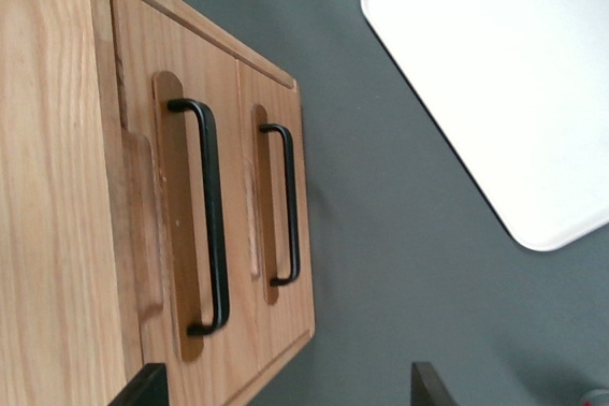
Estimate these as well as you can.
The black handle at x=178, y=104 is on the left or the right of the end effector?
left
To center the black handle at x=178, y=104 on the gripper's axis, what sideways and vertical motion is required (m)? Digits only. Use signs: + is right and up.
[-0.083, 0.121]
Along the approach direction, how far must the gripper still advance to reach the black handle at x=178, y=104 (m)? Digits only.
0.149
